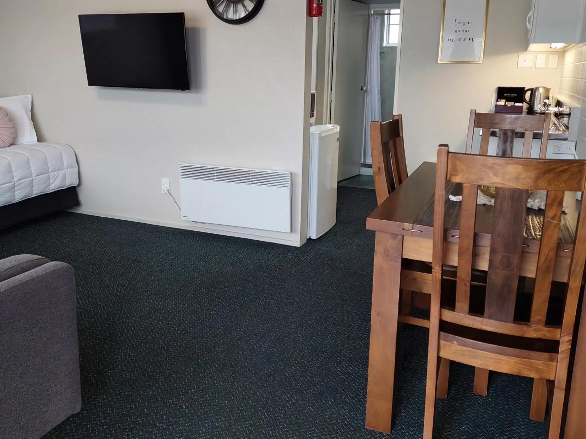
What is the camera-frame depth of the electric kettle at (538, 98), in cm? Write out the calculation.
Edges: (537, 86), (537, 113)
Physical size parallel to the image plane ≈ 22.0 cm
Size in the image = 113 − 86 = 27 px
Focal length ≈ 500 px
Distance from the camera = focal length × physical size ÷ size in the image = 500 × 22.0 ÷ 27 = 407.4 cm
